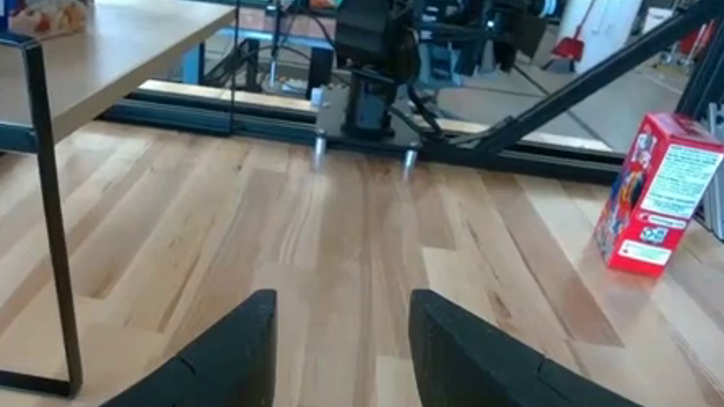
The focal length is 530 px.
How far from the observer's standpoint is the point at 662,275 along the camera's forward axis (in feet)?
1.60

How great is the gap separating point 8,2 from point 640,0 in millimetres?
5609

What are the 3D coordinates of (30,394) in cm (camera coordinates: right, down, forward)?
(-17.4, 10.1, 25.4)

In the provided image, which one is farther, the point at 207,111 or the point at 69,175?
the point at 207,111

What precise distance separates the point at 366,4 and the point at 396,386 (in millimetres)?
396

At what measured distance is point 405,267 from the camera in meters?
0.43

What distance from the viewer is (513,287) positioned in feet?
1.41

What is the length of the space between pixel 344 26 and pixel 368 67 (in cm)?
5.1

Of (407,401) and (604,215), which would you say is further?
(604,215)

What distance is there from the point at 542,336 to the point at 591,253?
0.16 m

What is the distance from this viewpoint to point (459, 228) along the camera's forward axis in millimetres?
506

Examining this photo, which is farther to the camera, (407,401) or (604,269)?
(604,269)

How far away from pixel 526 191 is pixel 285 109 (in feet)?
1.02

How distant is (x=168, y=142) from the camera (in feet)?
1.92

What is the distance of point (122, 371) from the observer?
28.0cm

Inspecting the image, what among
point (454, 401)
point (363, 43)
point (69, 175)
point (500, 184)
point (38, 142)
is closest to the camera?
point (454, 401)

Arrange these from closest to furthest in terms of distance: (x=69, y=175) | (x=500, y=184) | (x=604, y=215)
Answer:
(x=69, y=175), (x=604, y=215), (x=500, y=184)

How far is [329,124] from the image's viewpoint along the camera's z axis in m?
0.64

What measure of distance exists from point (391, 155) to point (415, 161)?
31 mm

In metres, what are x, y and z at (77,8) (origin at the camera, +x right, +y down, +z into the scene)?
(-0.200, -0.138, 0.355)

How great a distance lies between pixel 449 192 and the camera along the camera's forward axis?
57.8 centimetres

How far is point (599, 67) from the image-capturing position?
2.015 ft

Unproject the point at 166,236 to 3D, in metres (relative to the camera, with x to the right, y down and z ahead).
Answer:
(-0.158, 0.027, 0.410)
